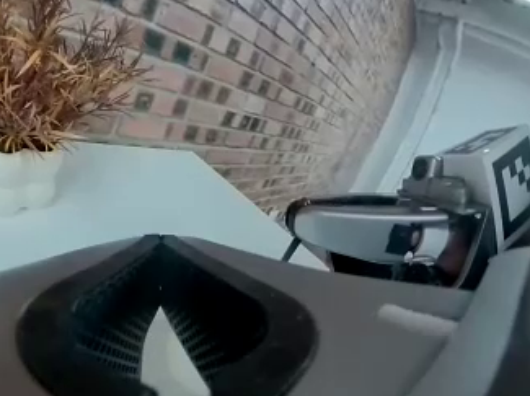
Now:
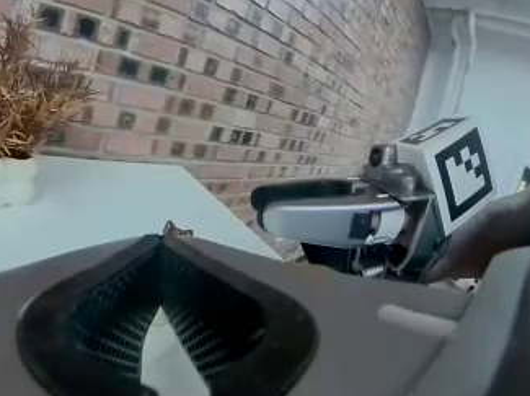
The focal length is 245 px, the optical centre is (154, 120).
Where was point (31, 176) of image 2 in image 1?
[53, 174]
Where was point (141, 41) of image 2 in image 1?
[168, 13]
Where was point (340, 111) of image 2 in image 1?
[334, 102]
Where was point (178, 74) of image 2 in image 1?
[201, 53]
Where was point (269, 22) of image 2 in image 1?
[290, 7]
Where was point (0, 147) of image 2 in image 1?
[20, 136]
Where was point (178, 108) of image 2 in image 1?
[197, 90]
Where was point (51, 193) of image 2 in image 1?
[70, 191]
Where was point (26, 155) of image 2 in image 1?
[47, 146]
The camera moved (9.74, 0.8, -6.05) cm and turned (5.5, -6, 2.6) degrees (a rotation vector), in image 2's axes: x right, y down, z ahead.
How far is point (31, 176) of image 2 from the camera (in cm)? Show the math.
Same point in image 1: (53, 174)
Lens distortion: too large to triangulate
Depth by eye ≈ 33.4 cm
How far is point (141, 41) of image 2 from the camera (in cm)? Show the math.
Same point in image 1: (168, 13)
Lens distortion: too large to triangulate
Depth by eye ≈ 53.0 cm
